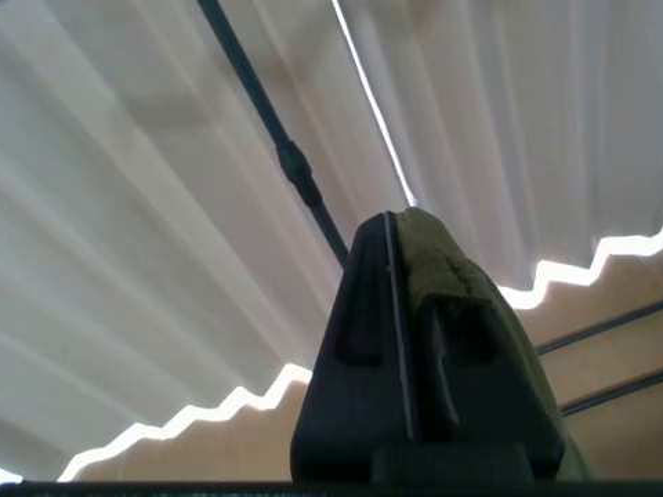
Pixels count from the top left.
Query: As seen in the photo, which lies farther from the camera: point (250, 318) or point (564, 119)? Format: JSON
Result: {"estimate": "point (250, 318)"}
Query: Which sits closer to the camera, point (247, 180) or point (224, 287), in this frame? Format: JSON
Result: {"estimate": "point (247, 180)"}
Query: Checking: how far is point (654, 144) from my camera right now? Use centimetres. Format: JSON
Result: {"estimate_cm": 101.8}
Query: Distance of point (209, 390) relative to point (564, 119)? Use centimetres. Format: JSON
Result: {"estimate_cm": 119.2}
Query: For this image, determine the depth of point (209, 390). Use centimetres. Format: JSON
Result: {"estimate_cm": 135.2}
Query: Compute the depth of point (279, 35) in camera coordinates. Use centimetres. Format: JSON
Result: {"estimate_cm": 75.3}
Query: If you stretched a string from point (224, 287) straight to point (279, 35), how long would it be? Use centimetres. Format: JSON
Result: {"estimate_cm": 60.3}
